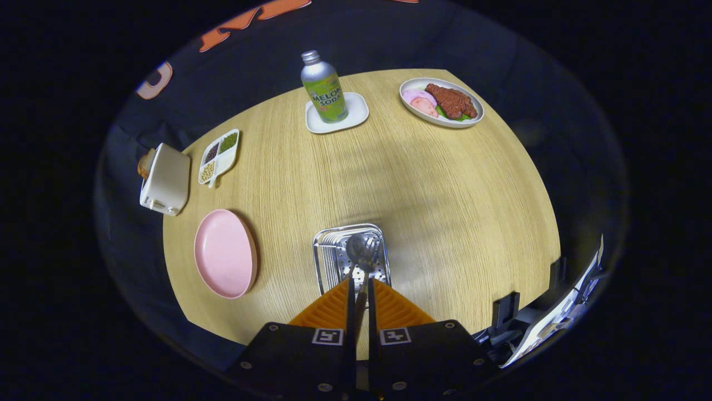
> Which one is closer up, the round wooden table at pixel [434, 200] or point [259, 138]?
The round wooden table at pixel [434, 200], I think.
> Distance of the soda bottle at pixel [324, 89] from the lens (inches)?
I'd say 9.5 inches.
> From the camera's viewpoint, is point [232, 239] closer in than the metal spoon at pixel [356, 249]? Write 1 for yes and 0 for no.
0
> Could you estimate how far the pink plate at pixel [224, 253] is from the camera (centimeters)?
The pink plate at pixel [224, 253] sits about 29.0 centimeters away.
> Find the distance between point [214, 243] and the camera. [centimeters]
Its depth is about 29.7 centimeters.
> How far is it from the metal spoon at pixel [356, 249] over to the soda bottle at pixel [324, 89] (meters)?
The distance is about 0.301 meters.
